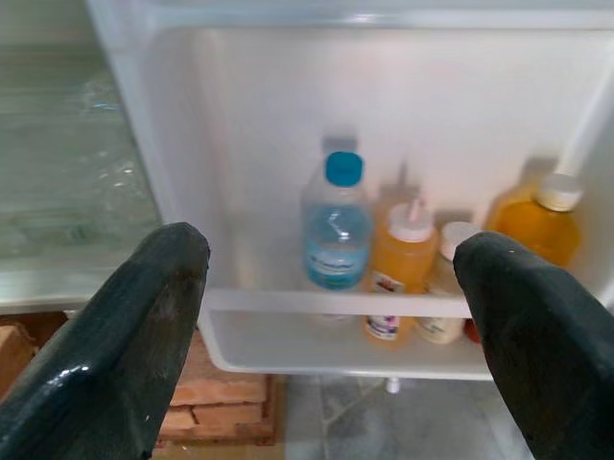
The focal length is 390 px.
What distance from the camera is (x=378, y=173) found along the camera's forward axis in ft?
1.087

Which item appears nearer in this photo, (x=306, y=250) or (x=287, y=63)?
(x=287, y=63)

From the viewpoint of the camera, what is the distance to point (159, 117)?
0.759 feet

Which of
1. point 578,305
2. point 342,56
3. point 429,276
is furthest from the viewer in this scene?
point 429,276

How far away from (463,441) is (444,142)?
55.0 centimetres

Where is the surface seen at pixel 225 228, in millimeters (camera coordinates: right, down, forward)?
(-73, 4, 351)

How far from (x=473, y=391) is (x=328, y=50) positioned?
0.656 m

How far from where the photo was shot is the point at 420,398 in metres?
0.681

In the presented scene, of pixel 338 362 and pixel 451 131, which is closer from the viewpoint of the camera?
pixel 451 131

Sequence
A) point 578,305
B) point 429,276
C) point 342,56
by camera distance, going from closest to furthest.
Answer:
point 578,305
point 342,56
point 429,276

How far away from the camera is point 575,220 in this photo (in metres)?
0.310

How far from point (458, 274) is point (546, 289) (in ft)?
0.118

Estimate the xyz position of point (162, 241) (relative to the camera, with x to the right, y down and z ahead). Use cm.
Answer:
(-3.1, 0.4, 8.4)

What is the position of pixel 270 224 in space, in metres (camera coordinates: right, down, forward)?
(-0.034, 0.000, 0.363)

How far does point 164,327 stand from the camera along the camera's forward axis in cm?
7.1

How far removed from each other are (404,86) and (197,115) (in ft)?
0.498

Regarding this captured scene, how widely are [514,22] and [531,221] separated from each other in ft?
0.591

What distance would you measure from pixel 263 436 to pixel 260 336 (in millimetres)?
322

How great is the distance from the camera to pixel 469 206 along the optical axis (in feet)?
1.137

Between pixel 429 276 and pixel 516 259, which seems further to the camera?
pixel 429 276

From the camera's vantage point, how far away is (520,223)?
1.062 ft

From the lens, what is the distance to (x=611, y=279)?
291mm

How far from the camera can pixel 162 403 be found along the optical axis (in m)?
0.073
